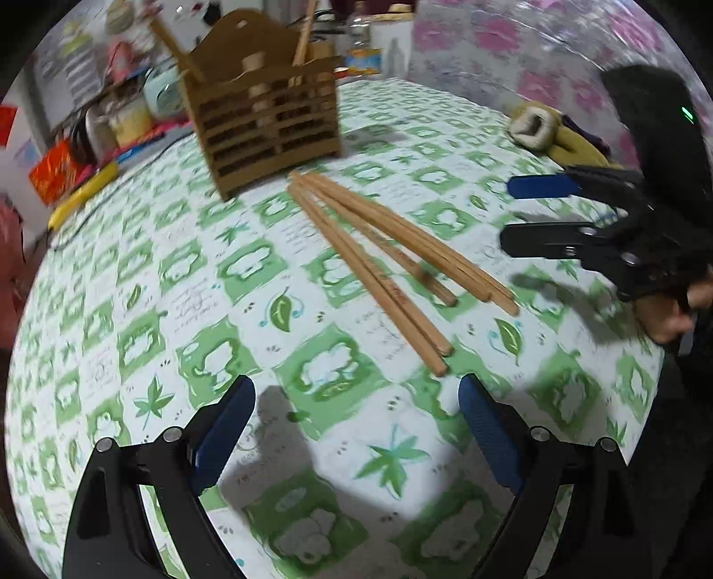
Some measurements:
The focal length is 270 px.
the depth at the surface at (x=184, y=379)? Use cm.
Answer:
12.3
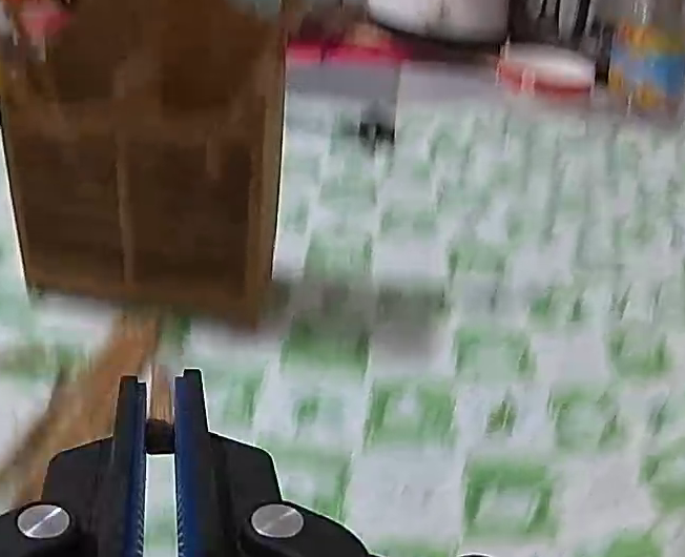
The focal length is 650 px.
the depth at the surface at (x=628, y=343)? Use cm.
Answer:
36.2
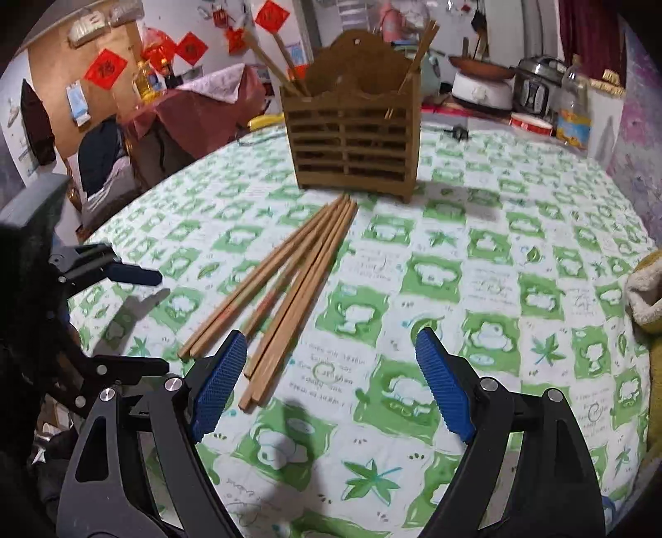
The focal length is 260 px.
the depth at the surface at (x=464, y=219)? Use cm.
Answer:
22.5
